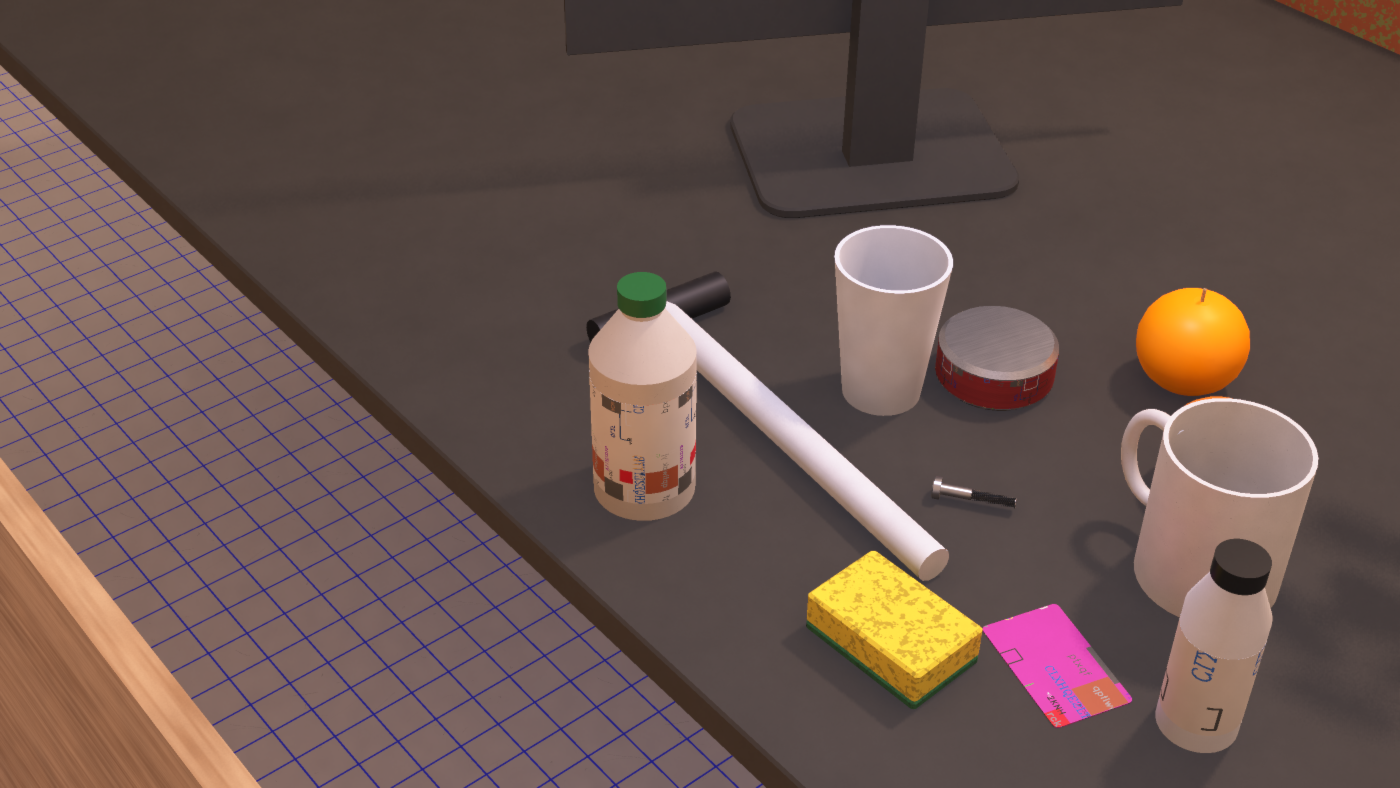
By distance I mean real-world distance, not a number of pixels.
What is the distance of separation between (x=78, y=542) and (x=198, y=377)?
1.011ft

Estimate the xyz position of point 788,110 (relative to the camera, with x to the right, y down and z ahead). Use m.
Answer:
(0.077, -0.247, 1.544)

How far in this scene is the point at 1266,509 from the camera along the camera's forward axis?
3.369 feet

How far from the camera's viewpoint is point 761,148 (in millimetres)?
1495

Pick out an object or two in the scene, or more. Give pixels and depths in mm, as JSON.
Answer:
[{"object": "mug", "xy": [1207, 511], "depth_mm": 1037}, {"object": "bolt", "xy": [968, 493], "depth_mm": 1165}]

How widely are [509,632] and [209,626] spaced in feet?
1.066

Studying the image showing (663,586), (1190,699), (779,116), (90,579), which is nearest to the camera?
(90,579)

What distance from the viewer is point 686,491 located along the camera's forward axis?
116.1 centimetres

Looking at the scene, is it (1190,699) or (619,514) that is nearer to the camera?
(1190,699)

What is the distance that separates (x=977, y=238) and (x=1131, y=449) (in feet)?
1.073

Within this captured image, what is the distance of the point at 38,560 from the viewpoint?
89.1cm

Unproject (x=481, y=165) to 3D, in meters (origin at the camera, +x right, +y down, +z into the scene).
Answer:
(-0.184, -0.192, 1.489)

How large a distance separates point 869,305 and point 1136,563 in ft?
0.784

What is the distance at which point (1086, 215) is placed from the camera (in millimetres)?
1439

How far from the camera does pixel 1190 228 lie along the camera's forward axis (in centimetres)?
142.6

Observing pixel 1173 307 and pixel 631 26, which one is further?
pixel 631 26

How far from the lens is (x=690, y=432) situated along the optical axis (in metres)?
1.133

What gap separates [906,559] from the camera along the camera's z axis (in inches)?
43.72
